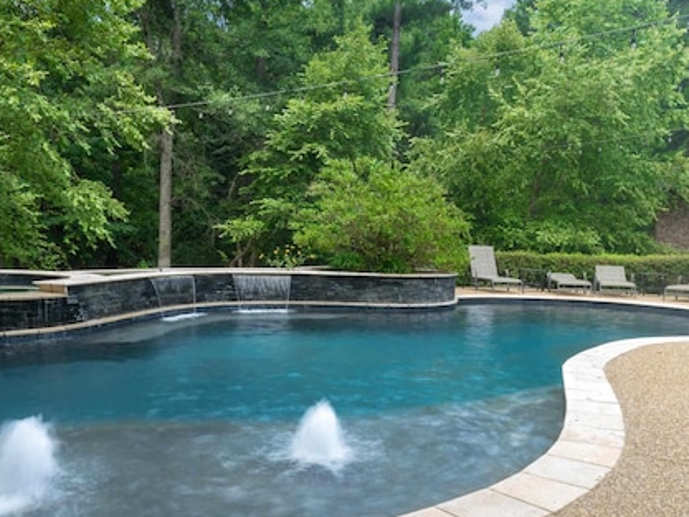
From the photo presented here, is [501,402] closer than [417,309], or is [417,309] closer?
[501,402]

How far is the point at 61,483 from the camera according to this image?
3.80 metres

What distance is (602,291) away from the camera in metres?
15.3

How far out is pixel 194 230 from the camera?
2044 cm

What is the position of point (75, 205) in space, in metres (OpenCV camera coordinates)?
(-6.06, -1.19, 12.70)

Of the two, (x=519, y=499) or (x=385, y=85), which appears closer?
(x=519, y=499)

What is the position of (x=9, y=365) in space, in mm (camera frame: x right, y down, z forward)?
(-4092, 1308, 6889)

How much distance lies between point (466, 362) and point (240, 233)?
10371 mm

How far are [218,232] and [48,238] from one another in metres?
5.58

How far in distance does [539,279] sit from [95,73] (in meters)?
12.3

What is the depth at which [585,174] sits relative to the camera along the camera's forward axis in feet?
60.1

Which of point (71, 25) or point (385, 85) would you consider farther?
point (385, 85)

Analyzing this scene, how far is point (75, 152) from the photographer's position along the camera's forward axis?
18.6 meters

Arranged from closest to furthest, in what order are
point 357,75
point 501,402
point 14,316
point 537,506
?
point 537,506, point 501,402, point 14,316, point 357,75

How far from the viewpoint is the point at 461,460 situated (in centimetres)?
447

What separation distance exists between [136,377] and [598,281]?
11.7 meters

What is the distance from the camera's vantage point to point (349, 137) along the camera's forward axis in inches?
685

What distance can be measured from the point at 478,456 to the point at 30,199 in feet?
39.1

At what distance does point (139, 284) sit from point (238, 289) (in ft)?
7.37

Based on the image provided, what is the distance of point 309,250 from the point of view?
13792mm

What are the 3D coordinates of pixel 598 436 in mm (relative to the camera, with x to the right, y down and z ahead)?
(1804, 1266, 4151)

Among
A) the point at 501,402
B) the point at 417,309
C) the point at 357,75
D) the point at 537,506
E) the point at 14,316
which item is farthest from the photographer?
the point at 357,75

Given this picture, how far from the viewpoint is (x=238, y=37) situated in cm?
1919
